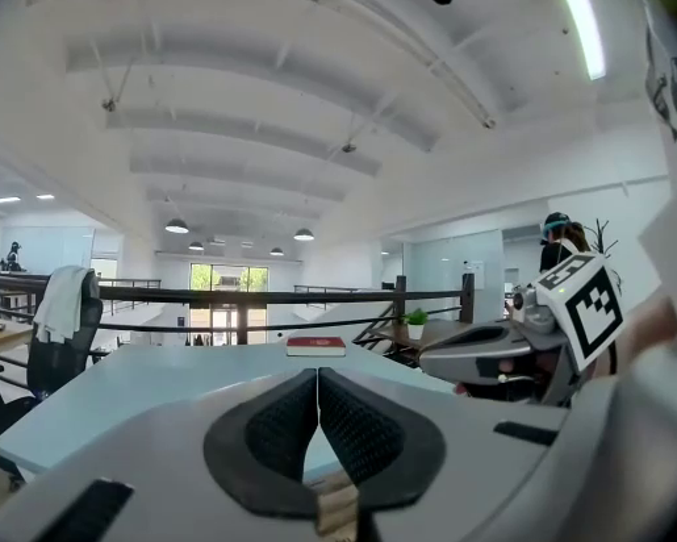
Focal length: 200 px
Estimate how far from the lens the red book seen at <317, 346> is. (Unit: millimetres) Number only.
912
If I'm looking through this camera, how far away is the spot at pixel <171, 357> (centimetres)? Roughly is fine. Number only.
64
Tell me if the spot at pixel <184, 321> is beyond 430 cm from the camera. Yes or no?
Yes.
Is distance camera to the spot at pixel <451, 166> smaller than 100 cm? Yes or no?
No.
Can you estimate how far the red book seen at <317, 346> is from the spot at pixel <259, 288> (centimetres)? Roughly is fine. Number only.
634
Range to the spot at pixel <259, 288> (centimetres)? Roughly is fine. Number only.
664
